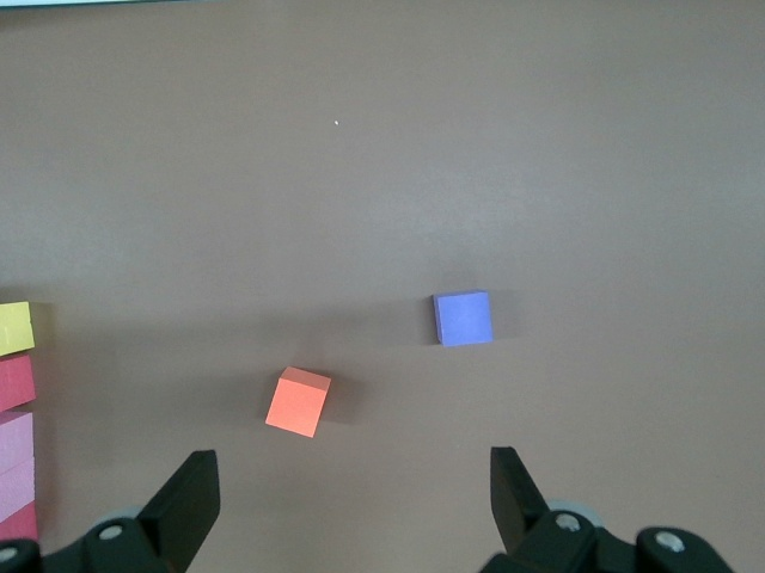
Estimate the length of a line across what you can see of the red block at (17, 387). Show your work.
Real size ≈ 6.4 cm
Edge pixels: (17, 355), (17, 405)
Size in the image = 405 − 355 = 50 px
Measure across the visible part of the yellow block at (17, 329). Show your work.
Real size ≈ 6.1 cm
Edge pixels: (17, 303), (17, 351)
Size in the image = 351 − 303 = 48 px
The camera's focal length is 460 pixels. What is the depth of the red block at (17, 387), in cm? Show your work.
Depth = focal length × real size ÷ size in the image = 460 × 6.4 ÷ 50 = 58.9 cm
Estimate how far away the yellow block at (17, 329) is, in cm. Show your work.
Depth = focal length × real size ÷ size in the image = 460 × 6.1 ÷ 48 = 58.5 cm
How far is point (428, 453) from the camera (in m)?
0.616
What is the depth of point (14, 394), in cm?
58.0
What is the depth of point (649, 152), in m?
0.588
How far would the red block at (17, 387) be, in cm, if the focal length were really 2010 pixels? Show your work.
Depth = focal length × real size ÷ size in the image = 2010 × 6.4 ÷ 50 = 257.3 cm
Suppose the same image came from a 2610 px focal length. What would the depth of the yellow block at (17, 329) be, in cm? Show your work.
Depth = focal length × real size ÷ size in the image = 2610 × 6.1 ÷ 48 = 331.7 cm
